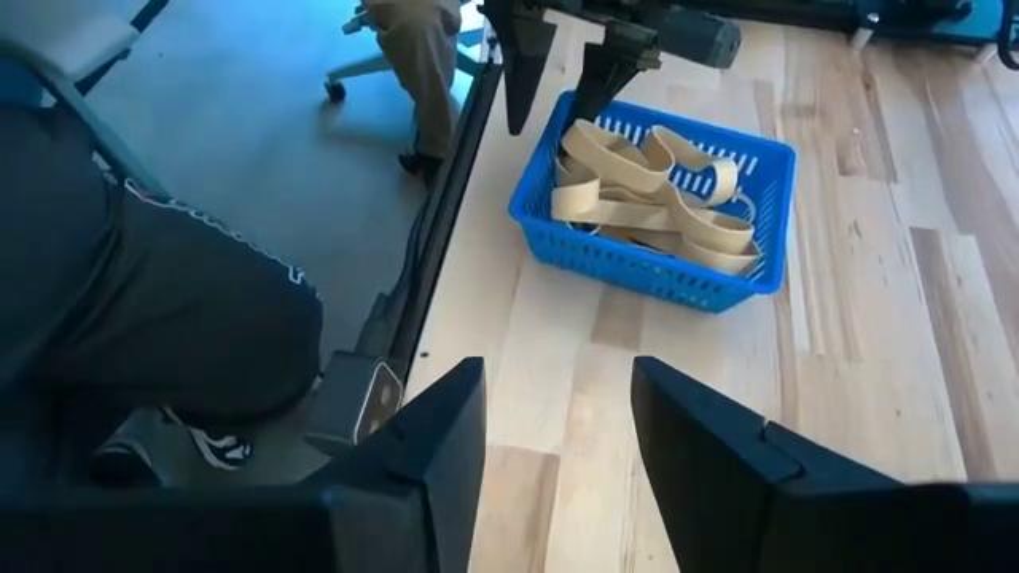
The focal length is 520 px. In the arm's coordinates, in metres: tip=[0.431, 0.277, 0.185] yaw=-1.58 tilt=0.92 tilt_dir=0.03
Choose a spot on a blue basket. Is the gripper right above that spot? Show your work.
Blue basket: pixel (645, 271)
Spot straight below the gripper: (558, 514)
Offset right in the image ≈ 0.054 m
Offset up in the image ≈ 0.125 m
Image right, in the arm's axes = (cos(yaw), sin(yaw)) = (cos(-1.58), sin(-1.58)) = (-0.009, -1.000)
Image up, in the arm's axes = (-sin(yaw), cos(yaw)) = (1.000, -0.009)
Move = offset right × image right + offset up × image up = 0.054 × (-0.009, -1.000) + 0.125 × (1.000, -0.009) = (0.125, -0.055) m
Target = tip + move = (0.431, 0.277) + (0.125, -0.055) = (0.556, 0.222) m
Length of the move = √(0.125² + (-0.055)²) = 0.137 m
Lined up (within 0.02 m)? 0.137 ≥ 0.02, so no
